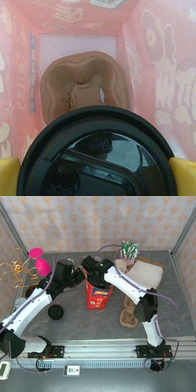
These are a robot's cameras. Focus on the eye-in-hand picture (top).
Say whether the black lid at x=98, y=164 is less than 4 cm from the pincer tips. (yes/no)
Yes

